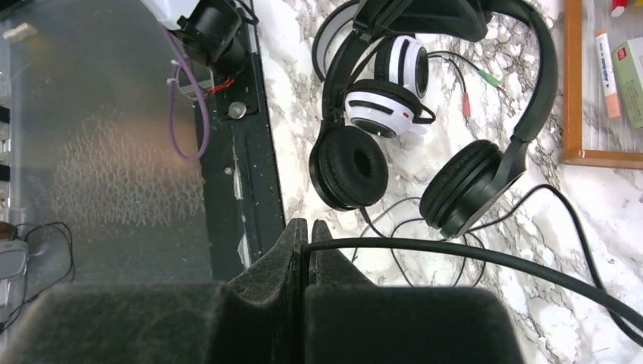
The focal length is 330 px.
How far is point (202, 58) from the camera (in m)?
0.46
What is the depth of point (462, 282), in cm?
44.5
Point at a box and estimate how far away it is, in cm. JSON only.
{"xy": [625, 56], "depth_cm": 41.3}
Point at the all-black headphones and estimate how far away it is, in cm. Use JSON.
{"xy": [481, 172], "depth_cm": 19.9}
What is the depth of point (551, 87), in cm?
18.3
